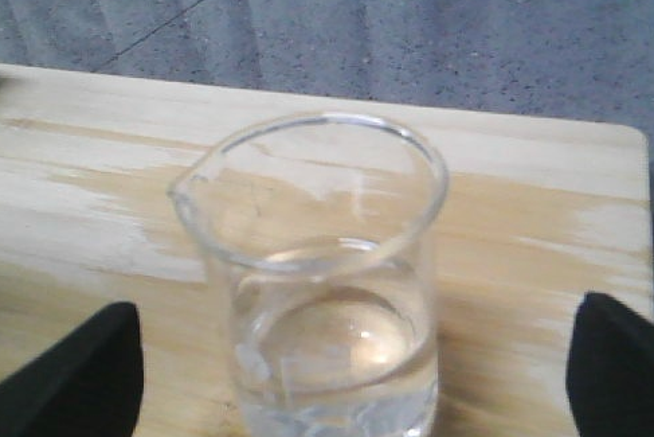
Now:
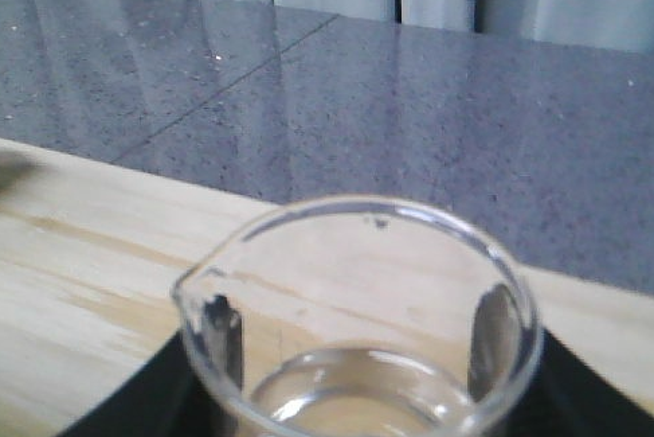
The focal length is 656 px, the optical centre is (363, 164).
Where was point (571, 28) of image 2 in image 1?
out of view
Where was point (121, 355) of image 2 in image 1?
[103, 213]
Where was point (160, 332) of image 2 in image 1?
[139, 193]
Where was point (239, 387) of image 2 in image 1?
moved
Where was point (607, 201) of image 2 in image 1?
[564, 64]
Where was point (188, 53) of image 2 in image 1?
out of view
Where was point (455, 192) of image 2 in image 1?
[419, 72]
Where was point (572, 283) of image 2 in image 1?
[526, 119]
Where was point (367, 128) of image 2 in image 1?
[331, 28]
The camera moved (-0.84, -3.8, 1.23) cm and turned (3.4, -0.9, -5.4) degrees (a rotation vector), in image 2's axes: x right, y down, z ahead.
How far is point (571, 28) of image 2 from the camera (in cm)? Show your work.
Same point in image 1: out of view, so can't triangulate
Depth ≈ 51.4 cm
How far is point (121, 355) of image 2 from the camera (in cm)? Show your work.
Same point in image 1: (103, 213)
Lens distortion: small
With the camera's turn undone = (103, 213) rotated by (-3.4, 0.9, 5.4) degrees = (108, 228)
Disparity in y = 228 − 355 = -127 px
Pixels from centre = 228 − 164 = 64 px
Depth = (focal length × move down − pixels from centre × move ahead) / disparity = (656 × (-3.8) − 64 × 1.23) / (-127) = (-2492.8 − 78.72) / (-127) = -2571.52 / (-127) = 20.2 cm
